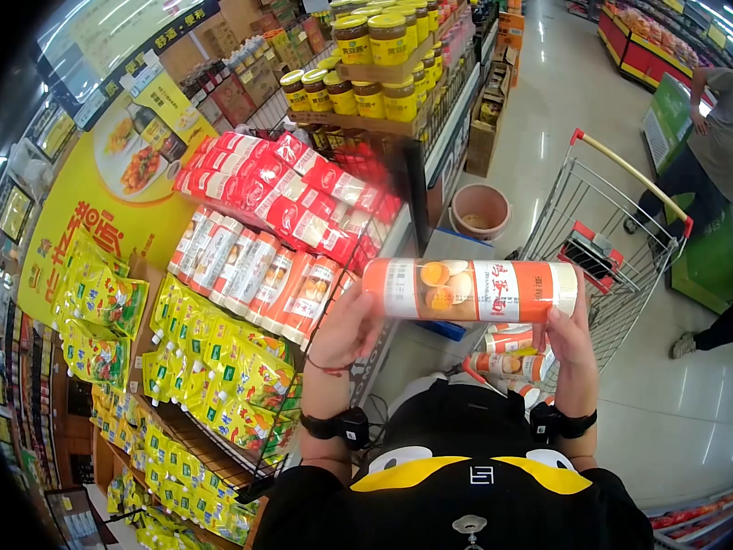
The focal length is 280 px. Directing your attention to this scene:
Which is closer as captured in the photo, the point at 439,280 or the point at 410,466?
the point at 410,466

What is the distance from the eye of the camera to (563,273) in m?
0.25

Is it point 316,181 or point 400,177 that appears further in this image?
point 400,177

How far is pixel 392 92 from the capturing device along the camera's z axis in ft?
1.98

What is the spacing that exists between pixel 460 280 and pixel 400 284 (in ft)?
0.21

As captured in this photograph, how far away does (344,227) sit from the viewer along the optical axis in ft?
2.67

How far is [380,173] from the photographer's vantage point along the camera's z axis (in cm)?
83.4

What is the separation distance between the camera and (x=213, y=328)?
2.219ft

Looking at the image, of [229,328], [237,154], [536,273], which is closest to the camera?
[536,273]

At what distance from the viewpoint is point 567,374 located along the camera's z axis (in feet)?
0.92

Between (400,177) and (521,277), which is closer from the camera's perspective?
(521,277)

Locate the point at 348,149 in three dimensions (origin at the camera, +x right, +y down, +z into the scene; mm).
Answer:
(-65, -408, 852)

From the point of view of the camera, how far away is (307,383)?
0.36m

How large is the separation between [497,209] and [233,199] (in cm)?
139.1

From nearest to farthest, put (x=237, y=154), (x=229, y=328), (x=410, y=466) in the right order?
(x=410, y=466) < (x=229, y=328) < (x=237, y=154)

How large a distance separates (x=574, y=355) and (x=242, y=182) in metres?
0.84

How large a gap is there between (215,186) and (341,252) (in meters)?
0.43

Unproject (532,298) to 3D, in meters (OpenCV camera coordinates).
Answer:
(0.168, 0.024, 0.251)

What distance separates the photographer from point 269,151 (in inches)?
28.26

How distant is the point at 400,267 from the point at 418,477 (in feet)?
0.72

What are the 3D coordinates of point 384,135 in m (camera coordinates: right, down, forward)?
(0.048, -0.433, 0.800)

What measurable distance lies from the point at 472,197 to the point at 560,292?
1352 millimetres

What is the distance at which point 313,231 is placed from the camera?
735 mm
